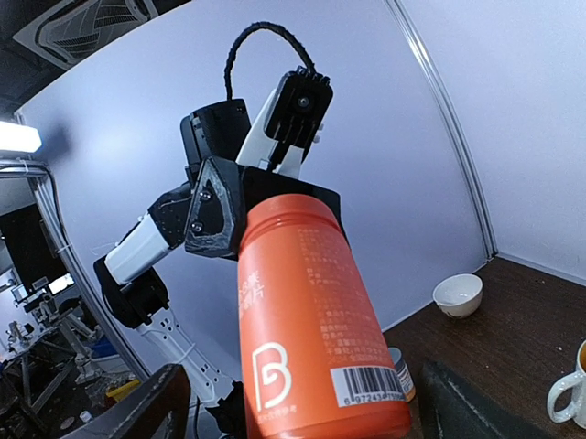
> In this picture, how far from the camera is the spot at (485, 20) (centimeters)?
The spot at (485, 20) sits 46.5 cm from the camera.
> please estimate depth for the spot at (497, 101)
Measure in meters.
The camera sees the spot at (497, 101) at a depth of 0.559 m.
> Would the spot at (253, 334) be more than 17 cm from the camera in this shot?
nope
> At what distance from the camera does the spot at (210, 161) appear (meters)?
The spot at (210, 161) appears at a camera distance of 0.187 m.
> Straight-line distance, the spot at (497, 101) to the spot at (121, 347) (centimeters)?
Straight-line distance, the spot at (497, 101) to the spot at (121, 347): 106.7 cm.
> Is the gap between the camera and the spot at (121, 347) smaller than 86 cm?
yep
